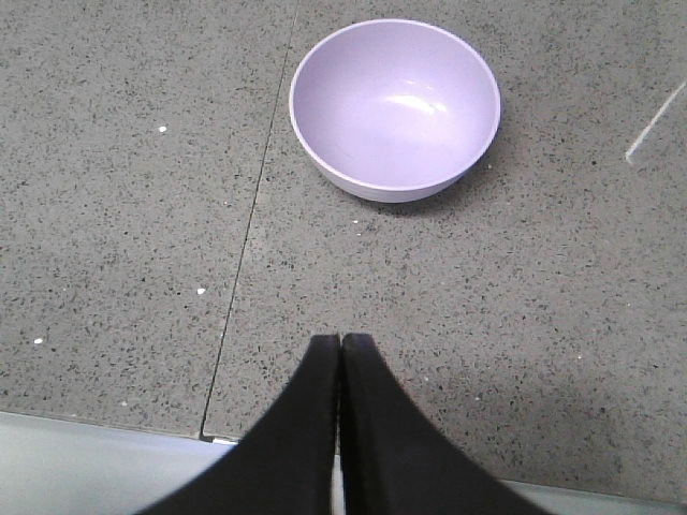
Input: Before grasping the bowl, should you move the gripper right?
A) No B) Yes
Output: B
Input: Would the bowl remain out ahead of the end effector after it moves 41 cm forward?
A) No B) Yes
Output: A
